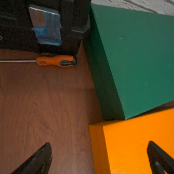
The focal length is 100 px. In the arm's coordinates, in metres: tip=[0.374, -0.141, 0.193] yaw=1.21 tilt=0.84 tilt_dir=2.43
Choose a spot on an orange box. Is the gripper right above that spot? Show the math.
Orange box: pixel (159, 135)
Spot straight below the gripper: (77, 129)
Gap right in the picture ≈ 0.155 m
Gap up in the picture ≈ -0.010 m
Picture right, in the arm's axes = (cos(yaw), sin(yaw)) = (cos(1.21), sin(1.21)) = (0.353, 0.936)
Picture up, in the arm's axes = (-sin(yaw), cos(yaw)) = (-0.936, 0.353)
Move = gap right × picture right + gap up × picture up = 0.155 × (0.353, 0.936) + (-0.010) × (-0.936, 0.353) = (0.064, 0.142) m
Goal = tip + move = (0.374, -0.141) + (0.064, 0.142) = (0.438, 0.001) m
Length of the move = √(0.064² + 0.142²) = 0.156 m
Lined up (within 0.02 m)? 0.156 ≥ 0.02, so no
